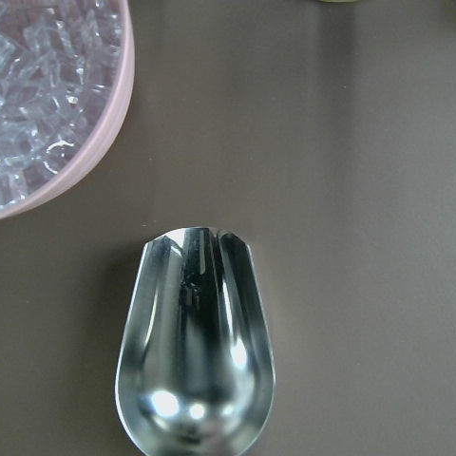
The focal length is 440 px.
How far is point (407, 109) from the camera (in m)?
0.305
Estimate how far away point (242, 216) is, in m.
0.307
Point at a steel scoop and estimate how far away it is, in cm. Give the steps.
Location: (195, 372)
Endpoints: (123, 342), (269, 342)
Apparent size = 269 − 123 = 146 px
Actual size ≈ 9.1 cm
Distance from the camera = focal length × actual size ÷ apparent size = 440 × 9.1 ÷ 146 = 27.4 cm
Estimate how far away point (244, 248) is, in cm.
28.5
